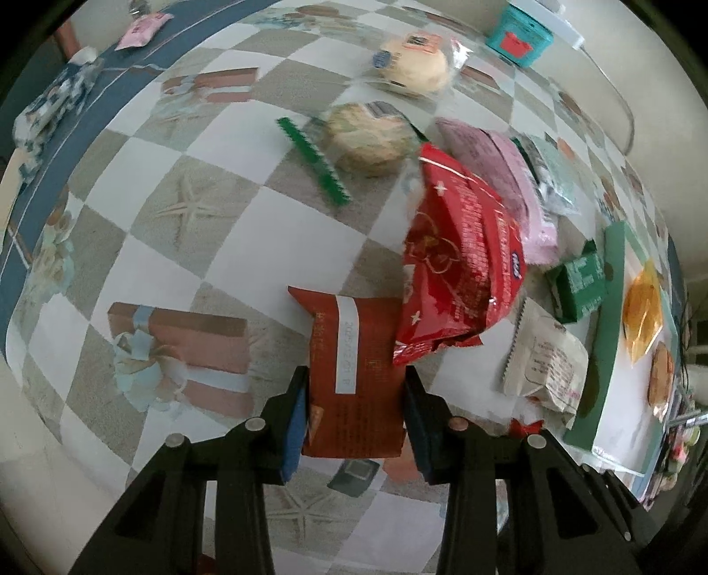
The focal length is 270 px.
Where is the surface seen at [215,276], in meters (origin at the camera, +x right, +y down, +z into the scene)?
(-0.071, -0.015, 0.128)

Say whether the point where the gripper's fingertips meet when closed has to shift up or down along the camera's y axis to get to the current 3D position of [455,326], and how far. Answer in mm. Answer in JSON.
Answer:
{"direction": "up", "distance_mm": 26}

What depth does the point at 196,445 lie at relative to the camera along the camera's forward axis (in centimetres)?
6.9

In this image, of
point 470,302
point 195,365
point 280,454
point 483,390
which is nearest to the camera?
point 280,454

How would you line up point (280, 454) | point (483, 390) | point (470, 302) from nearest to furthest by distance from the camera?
point (280, 454)
point (470, 302)
point (483, 390)

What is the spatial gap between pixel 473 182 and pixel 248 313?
4.74 inches

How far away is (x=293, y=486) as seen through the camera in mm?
119

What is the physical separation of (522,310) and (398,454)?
12.4 centimetres

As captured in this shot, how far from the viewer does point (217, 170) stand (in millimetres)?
134

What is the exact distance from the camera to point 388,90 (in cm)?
16.3

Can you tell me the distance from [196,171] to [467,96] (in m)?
0.23

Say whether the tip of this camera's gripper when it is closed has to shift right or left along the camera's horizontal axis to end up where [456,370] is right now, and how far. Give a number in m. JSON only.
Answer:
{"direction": "right", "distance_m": 0.059}

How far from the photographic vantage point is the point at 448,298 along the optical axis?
10.3 centimetres

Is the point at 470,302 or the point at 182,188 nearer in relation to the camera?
the point at 470,302

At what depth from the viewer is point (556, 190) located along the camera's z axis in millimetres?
149

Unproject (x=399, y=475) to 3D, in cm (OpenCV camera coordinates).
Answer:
(2.6, 9.6, 12.9)

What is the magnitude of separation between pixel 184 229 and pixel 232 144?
6.2 centimetres

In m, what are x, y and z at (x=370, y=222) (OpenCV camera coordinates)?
(0.009, -0.045, 0.146)

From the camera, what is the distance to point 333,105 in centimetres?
15.3

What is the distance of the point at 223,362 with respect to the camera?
4.84 inches

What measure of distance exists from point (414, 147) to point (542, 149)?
12.2 centimetres

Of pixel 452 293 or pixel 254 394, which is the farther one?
pixel 254 394

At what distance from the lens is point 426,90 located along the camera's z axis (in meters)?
0.15

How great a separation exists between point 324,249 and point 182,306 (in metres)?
0.08

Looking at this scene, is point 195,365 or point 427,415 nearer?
point 427,415

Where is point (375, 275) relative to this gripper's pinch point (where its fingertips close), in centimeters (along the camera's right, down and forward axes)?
(1.2, -5.0, 1.2)

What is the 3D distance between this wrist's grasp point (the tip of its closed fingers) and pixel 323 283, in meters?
0.05
